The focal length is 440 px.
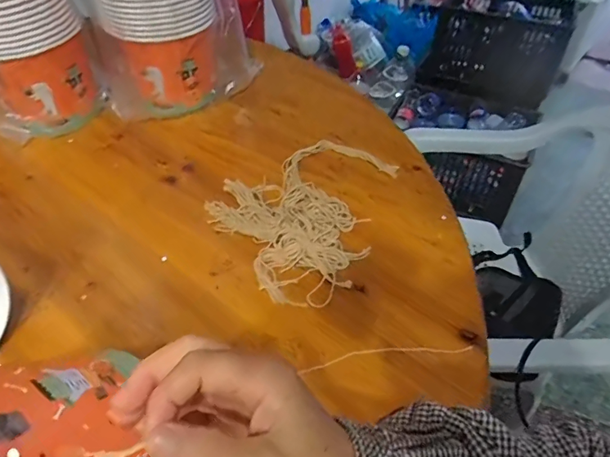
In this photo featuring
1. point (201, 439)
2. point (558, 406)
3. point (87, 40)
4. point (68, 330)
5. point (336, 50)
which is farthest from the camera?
point (336, 50)

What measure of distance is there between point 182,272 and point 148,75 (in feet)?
1.056

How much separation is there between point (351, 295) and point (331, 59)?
166.5cm

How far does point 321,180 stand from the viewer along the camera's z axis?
594 millimetres

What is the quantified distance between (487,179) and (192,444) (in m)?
1.495

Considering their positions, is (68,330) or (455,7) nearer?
(68,330)

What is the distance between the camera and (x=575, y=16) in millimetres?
1323

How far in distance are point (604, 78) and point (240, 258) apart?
218.4 centimetres

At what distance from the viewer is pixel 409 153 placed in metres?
0.638

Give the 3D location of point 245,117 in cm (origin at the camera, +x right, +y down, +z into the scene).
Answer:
(-9.5, -17.8, 70.0)

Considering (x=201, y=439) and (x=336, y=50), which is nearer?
(x=201, y=439)

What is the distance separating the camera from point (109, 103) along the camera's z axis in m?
0.711

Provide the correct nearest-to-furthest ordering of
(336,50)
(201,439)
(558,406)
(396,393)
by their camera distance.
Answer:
(201,439)
(396,393)
(558,406)
(336,50)

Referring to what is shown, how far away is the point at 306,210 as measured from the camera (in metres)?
0.520

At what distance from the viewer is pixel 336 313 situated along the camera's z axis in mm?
453

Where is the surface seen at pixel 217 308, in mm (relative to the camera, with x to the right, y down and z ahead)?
(-92, 84, 461)

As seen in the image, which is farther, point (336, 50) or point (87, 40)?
point (336, 50)

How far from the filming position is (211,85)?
69.7cm

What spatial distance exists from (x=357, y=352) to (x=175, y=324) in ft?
0.610

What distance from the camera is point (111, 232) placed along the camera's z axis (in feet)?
1.738

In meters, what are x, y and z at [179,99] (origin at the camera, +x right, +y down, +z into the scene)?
(-0.194, -0.201, 0.680)

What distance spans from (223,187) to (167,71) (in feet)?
0.690

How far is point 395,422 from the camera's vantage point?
1.085 ft
